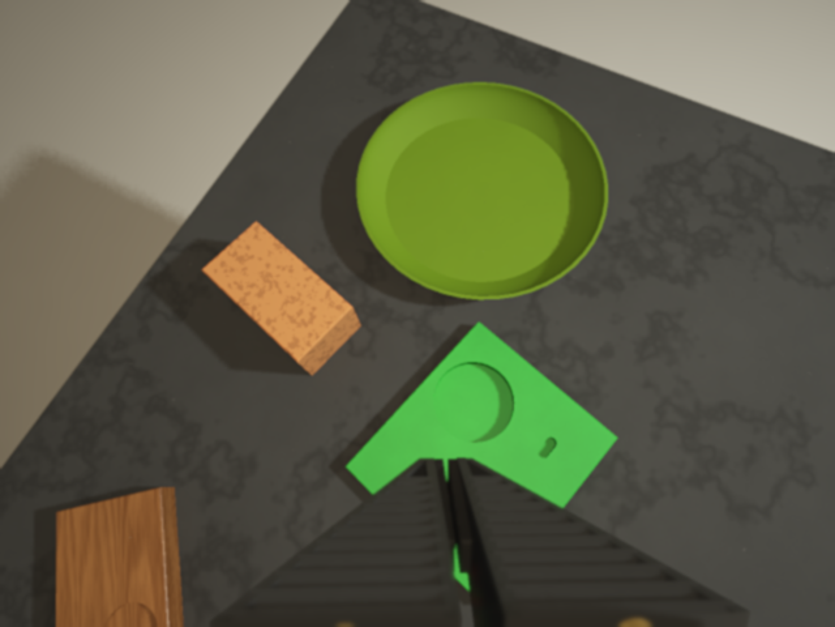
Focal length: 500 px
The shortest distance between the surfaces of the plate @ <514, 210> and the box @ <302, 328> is 4 centimetres.
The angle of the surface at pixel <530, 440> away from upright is 90°.
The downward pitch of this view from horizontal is 71°.
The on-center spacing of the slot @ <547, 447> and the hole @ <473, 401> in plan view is 5 centimetres.
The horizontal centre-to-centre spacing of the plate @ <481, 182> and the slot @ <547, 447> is 17 centimetres.
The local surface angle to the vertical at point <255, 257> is 90°.
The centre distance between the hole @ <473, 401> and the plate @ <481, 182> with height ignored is 14 centimetres.
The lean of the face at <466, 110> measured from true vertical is 53°.
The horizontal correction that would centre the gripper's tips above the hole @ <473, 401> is 5 centimetres.
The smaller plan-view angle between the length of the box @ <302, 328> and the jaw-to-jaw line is 43°.
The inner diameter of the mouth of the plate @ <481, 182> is 16 centimetres.
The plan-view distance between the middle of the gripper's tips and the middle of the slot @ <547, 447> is 6 centimetres.
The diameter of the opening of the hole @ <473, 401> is 5 centimetres.
